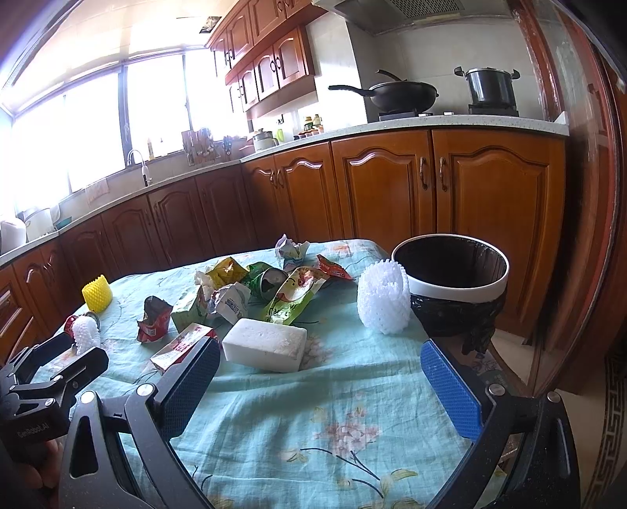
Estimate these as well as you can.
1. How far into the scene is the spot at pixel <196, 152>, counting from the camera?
1586 mm
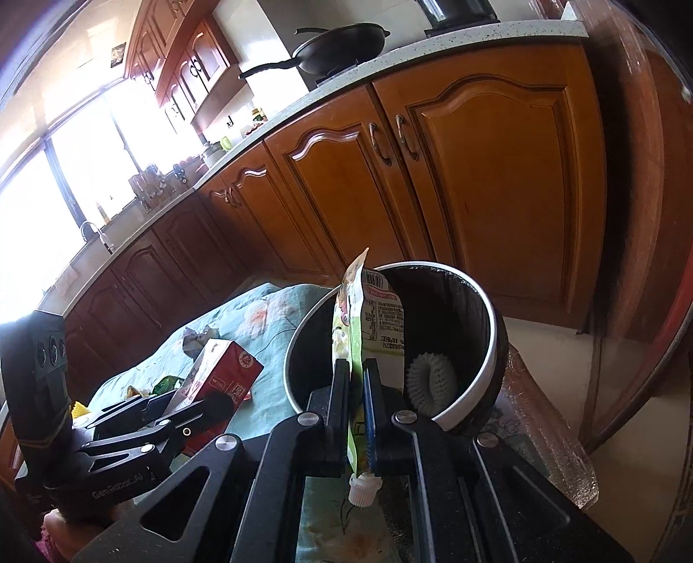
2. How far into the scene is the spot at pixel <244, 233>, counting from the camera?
1312 mm
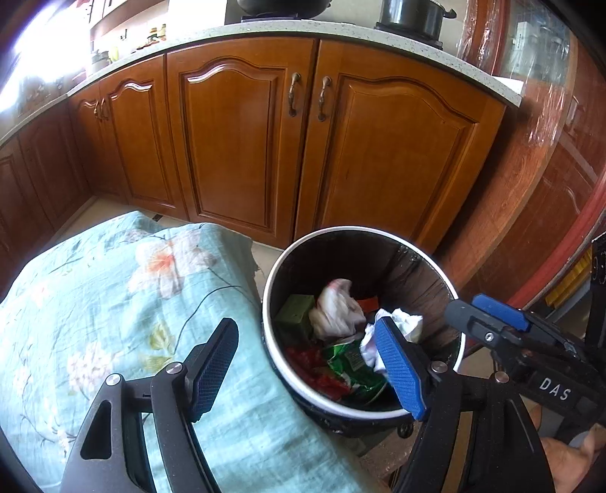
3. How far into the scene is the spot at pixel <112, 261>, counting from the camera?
227 mm
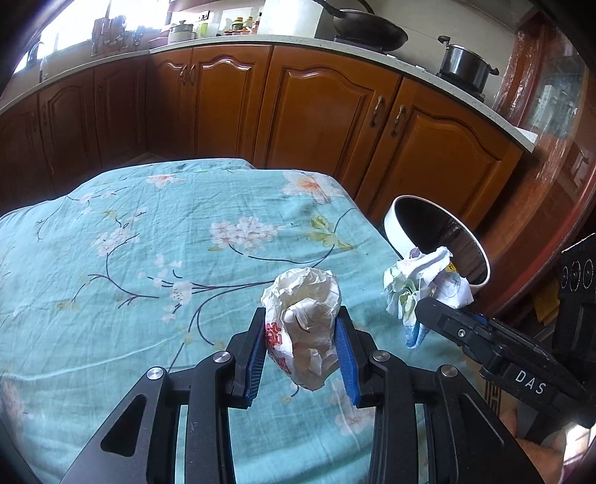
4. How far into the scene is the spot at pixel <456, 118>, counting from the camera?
497 mm
